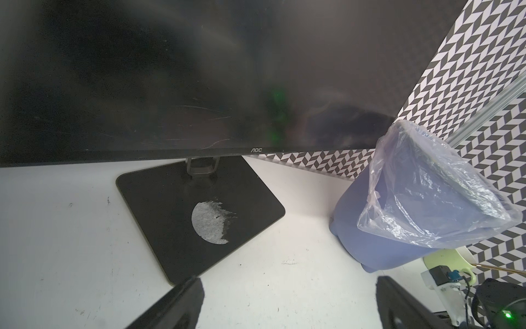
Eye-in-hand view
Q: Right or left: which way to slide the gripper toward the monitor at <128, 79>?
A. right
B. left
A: B
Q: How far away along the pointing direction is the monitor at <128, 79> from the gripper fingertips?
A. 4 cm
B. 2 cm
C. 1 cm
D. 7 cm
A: D
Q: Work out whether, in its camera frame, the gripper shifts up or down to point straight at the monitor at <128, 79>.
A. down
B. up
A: B
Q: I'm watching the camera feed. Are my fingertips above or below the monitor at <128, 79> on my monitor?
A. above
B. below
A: B
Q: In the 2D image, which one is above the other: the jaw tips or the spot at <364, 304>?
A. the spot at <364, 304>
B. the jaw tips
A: B
